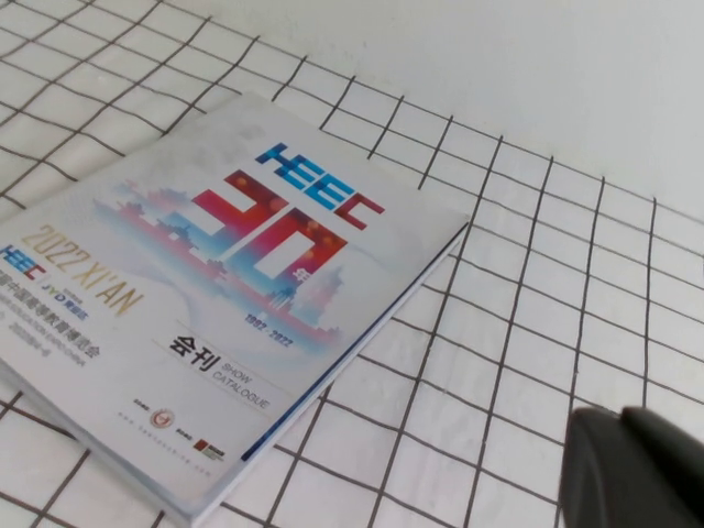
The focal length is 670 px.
(1) Which is closer: point (x=605, y=336), point (x=553, y=172)?
Solution: Point (x=605, y=336).
(2) Which has more distance from the camera: point (x=325, y=265) or point (x=22, y=488)?
Solution: Point (x=325, y=265).
(3) distance camera point (x=695, y=458)
(Unit: cm)
Solution: 9.5 cm.
(4) From the camera's point of view, which is nearer: point (x=681, y=355) or point (x=633, y=139)?
Solution: Point (x=681, y=355).
(5) Estimate the distance that separates point (x=605, y=336) and point (x=695, y=458). (Unit: cm)
Solution: 39.8 cm.
